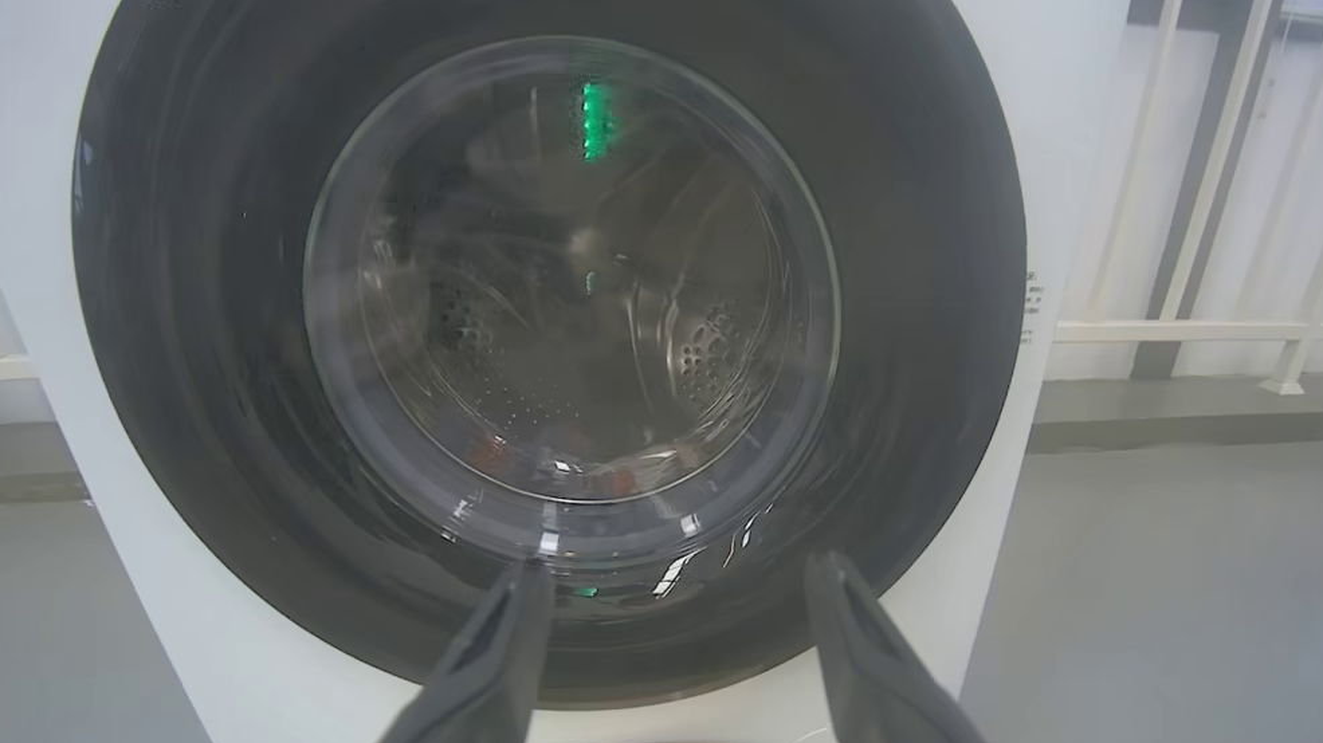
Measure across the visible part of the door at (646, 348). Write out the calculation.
Real span ≈ 46.6 cm
Opposite edges: (95, 348), (1016, 348)
Span in the image = 1016 − 95 = 921 px
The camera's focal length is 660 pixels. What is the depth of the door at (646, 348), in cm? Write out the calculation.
Depth = focal length × real span ÷ span in the image = 660 × 46.6 ÷ 921 = 33.4 cm
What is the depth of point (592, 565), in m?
0.430
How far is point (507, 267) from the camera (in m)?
0.375
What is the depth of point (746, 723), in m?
0.510
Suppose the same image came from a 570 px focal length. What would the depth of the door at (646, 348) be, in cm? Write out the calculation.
Depth = focal length × real span ÷ span in the image = 570 × 46.6 ÷ 921 = 28.8 cm
